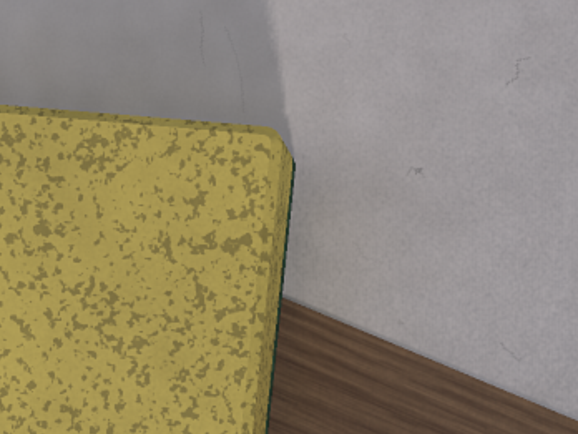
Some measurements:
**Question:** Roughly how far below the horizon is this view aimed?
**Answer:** around 82 deg

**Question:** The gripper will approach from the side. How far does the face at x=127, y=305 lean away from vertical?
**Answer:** around 90 deg

